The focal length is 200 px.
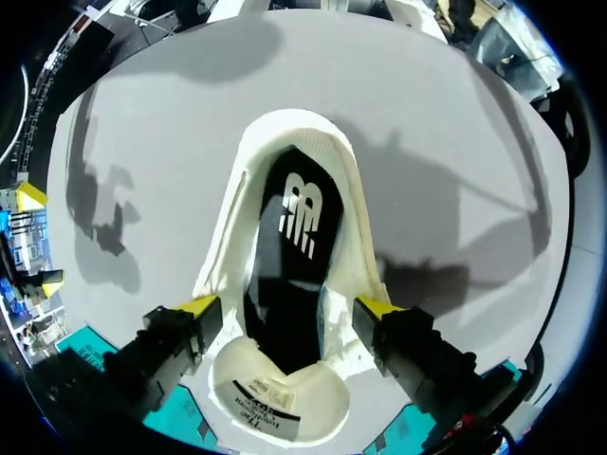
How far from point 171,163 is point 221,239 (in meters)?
0.151

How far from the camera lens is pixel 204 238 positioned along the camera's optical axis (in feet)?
0.649

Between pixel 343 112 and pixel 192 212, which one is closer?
pixel 343 112

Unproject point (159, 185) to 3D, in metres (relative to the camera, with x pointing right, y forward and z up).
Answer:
(-0.160, 0.196, 0.048)

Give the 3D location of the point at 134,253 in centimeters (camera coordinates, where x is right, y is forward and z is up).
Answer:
(-22.2, 21.0, -3.8)

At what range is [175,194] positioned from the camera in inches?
7.68

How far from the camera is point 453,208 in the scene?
0.173m

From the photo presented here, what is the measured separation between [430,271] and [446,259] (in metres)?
0.026

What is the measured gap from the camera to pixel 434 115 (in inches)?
6.38

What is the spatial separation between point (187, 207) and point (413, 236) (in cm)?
24.0

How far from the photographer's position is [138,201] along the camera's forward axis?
201 millimetres

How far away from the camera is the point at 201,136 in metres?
0.186

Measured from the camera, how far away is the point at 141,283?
214 millimetres

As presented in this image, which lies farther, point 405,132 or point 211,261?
point 405,132

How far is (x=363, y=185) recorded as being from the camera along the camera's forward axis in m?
0.180

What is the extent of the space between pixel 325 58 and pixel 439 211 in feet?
0.693

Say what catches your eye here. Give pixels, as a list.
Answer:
- tongue (269, 402)
- dark insole (295, 245)

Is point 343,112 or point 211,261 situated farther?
point 343,112
